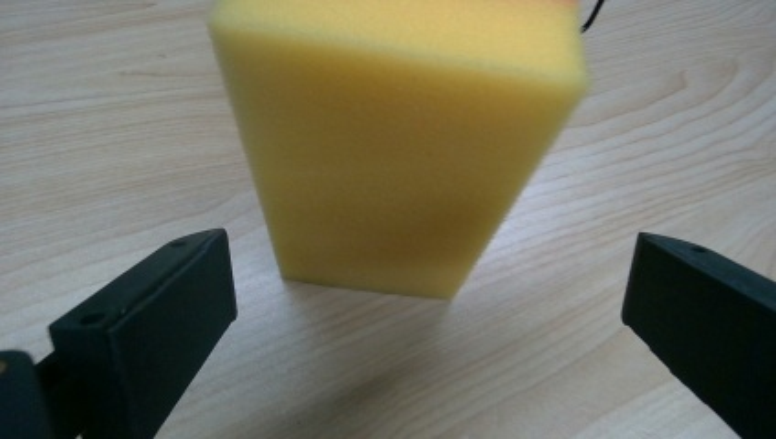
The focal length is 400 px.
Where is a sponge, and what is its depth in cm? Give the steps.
Position in the image: (403, 145)
Edges: (246, 149), (546, 149)
Apparent size = 546 - 246 = 300 px
Physical size ≈ 6.9 cm
Distance = focal length * physical size / apparent size = 400 * 6.9 / 300 = 9.2 cm
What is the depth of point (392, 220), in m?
0.115
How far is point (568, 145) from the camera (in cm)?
21.3
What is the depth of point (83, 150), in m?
0.179
